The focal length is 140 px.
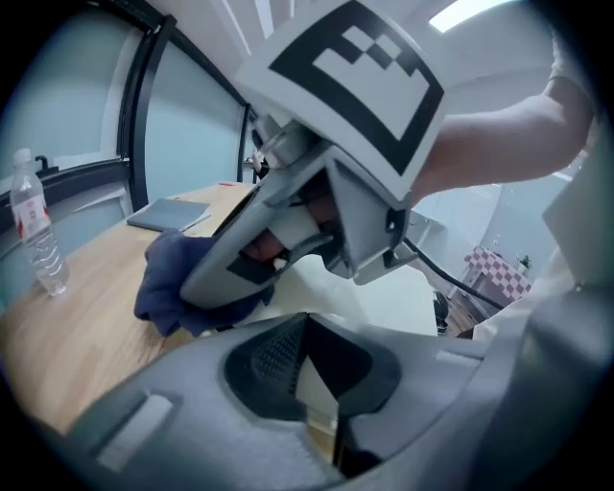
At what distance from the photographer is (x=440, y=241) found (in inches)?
80.45

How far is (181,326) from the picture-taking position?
0.090 metres

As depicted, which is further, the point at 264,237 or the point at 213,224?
the point at 213,224

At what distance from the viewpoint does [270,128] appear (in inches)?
3.50

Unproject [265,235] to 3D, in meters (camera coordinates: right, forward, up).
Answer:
(-0.023, 0.079, 0.004)

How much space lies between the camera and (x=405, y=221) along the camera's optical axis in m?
0.064

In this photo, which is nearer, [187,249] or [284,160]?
[284,160]

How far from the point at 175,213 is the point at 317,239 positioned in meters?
0.441

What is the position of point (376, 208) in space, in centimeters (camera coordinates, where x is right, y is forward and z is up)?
(3.1, 6.1, 1.6)

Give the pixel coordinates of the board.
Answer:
[384, 298]

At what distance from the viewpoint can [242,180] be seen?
2147mm

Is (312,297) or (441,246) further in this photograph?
(441,246)

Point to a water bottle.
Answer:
(35, 235)

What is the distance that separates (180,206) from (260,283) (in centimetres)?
45.2

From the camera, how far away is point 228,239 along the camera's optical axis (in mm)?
69

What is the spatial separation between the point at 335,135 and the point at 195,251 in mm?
127

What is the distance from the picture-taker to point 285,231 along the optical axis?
83mm

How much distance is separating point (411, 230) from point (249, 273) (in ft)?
10.676

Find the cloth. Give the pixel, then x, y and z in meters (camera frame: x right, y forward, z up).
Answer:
(178,278), at (-0.105, 0.094, -0.029)

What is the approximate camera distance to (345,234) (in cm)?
6.2
